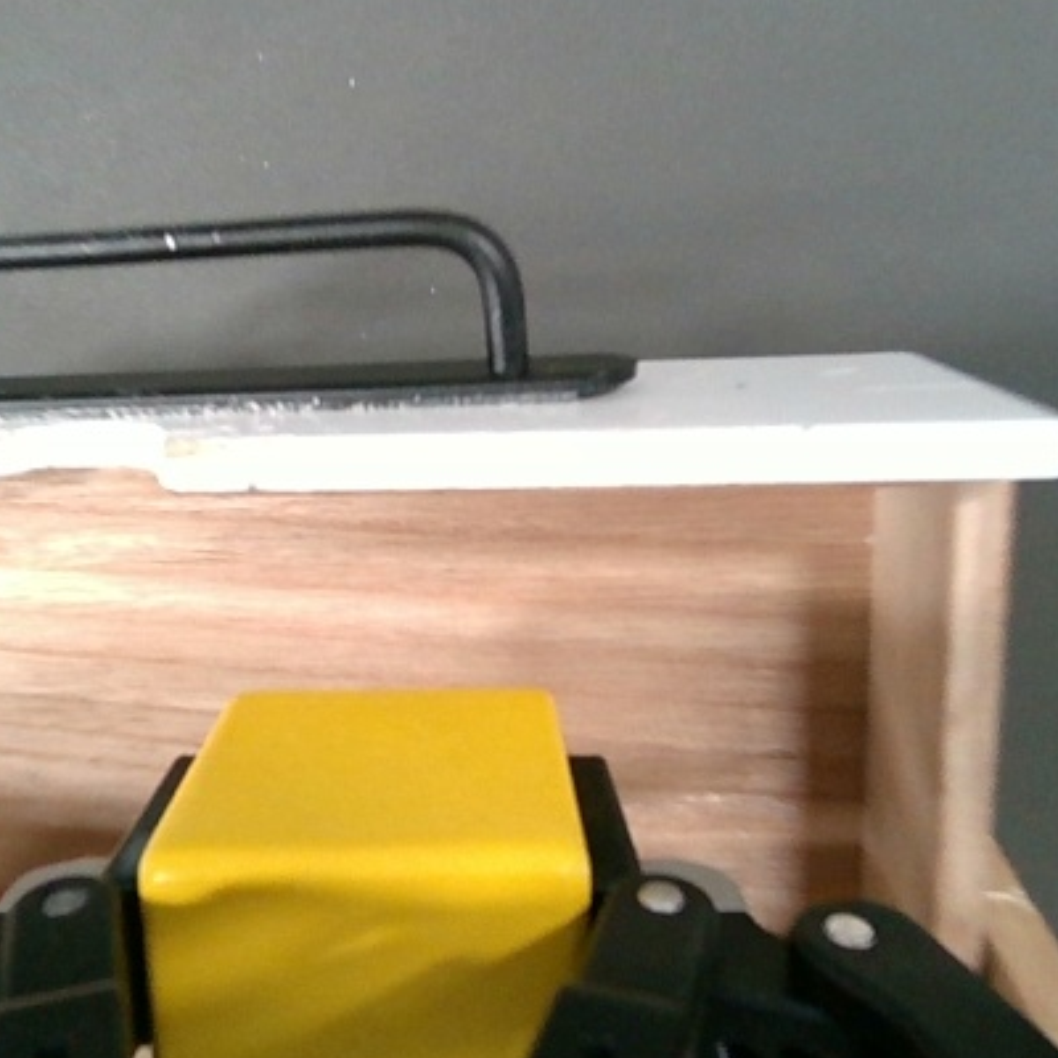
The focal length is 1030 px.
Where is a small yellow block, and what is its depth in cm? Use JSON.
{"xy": [366, 882], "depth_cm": 11.7}
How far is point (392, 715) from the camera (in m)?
0.154
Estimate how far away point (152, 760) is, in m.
0.249
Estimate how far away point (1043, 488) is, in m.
0.333
